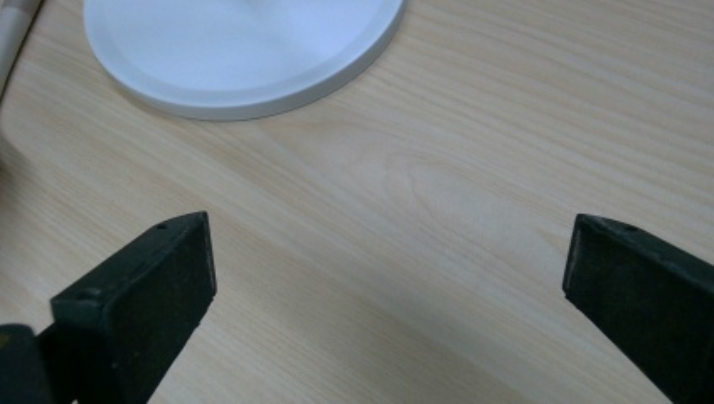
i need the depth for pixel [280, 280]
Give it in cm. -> Somewhere near 17.0 cm.
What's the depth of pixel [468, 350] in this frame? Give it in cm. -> About 15.4 cm.
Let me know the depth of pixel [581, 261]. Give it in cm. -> Around 8.8 cm.
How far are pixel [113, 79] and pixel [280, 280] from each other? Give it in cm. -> That's roughly 16.6 cm.
